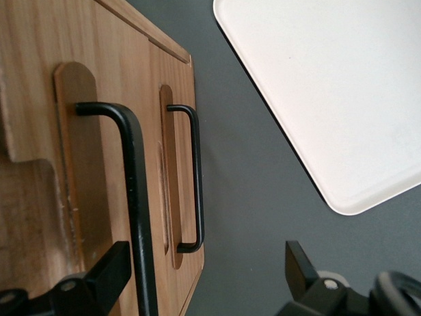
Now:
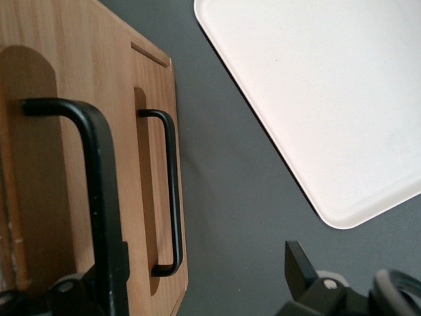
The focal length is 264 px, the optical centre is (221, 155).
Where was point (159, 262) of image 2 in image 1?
[182, 241]
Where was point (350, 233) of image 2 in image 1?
[355, 219]
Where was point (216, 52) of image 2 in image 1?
[233, 49]
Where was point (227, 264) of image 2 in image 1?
[240, 246]
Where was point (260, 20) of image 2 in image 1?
[275, 19]
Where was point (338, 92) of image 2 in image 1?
[347, 88]
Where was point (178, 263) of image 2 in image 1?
[200, 242]
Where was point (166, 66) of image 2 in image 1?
[187, 62]
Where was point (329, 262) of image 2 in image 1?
[334, 246]
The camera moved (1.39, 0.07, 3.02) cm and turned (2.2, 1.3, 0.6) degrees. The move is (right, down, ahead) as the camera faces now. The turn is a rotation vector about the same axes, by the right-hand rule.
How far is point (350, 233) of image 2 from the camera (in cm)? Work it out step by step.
In image 1: (355, 219)
Lens distortion: small
Corrected for the turn = (355, 219) rotated by (-2.2, -1.3, -0.6) degrees = (350, 228)
Shift in y = 228 - 233 = -5 px, too small to triangulate
Depth by eye ~ 36.5 cm
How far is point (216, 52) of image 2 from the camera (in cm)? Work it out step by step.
In image 1: (233, 49)
Lens distortion: small
Corrected for the turn = (233, 49) rotated by (-2.2, -1.3, -0.6) degrees = (226, 61)
Shift in x = 226 - 216 = 10 px
Pixels from centre = 226 - 221 = 5 px
Depth = (focal length * move right - pixels from centre * move ahead) / shift = (264 * 1.39 - 5 * 3.02) / 10 = (366.96 - 15.1) / 10 = 351.86 / 10 = 35.2 cm
